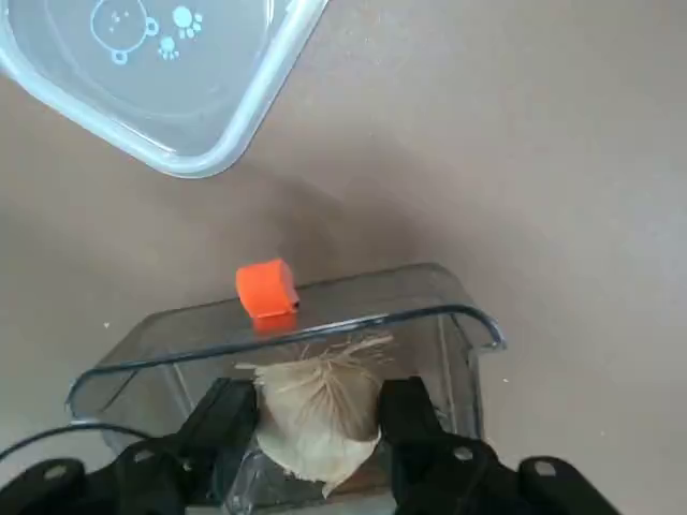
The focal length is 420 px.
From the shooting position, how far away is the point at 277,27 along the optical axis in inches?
6.64

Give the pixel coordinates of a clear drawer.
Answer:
[440,291]

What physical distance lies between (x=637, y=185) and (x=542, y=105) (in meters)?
0.061

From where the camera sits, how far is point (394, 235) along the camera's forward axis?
20.3 centimetres

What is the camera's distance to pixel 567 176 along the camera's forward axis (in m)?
0.192

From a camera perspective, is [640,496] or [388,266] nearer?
[388,266]

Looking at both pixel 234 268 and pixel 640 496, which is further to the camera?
pixel 640 496

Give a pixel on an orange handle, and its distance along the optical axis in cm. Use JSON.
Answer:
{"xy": [266, 288], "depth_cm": 13.2}

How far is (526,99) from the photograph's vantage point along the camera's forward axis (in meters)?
0.180

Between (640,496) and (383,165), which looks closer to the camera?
(383,165)

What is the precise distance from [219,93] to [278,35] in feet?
0.114

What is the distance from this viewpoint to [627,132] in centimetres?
18.4

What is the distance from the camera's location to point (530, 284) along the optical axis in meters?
0.213

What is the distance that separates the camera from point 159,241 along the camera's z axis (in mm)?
205

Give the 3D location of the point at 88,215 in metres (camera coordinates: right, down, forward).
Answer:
(-0.125, -0.023, 0.200)

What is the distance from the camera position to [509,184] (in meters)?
0.193

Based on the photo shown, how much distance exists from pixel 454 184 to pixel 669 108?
9.7cm

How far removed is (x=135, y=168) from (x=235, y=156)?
0.048 meters

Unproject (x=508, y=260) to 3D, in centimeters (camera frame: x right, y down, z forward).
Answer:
(8.1, -0.1, 20.8)
